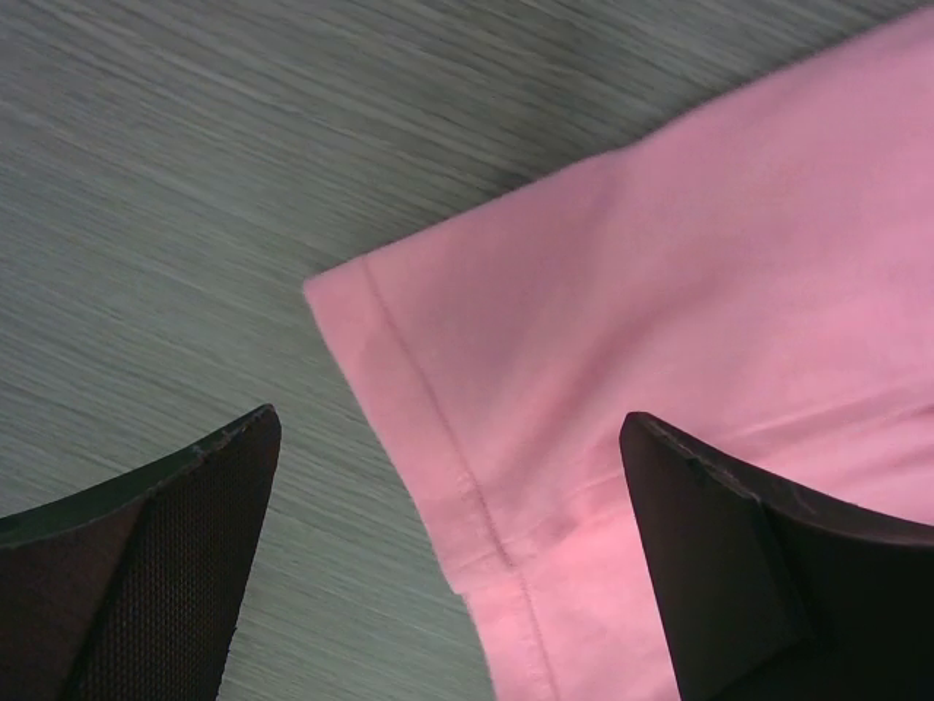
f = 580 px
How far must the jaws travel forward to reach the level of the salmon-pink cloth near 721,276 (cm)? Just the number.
4.6
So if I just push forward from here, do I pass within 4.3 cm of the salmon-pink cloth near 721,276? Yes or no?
No
